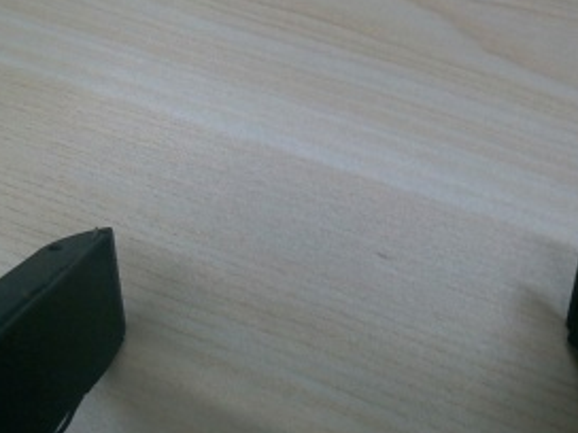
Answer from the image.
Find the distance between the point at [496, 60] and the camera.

about 12.9 centimetres

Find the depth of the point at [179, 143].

about 11.9 centimetres

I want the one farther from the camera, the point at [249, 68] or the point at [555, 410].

the point at [249, 68]

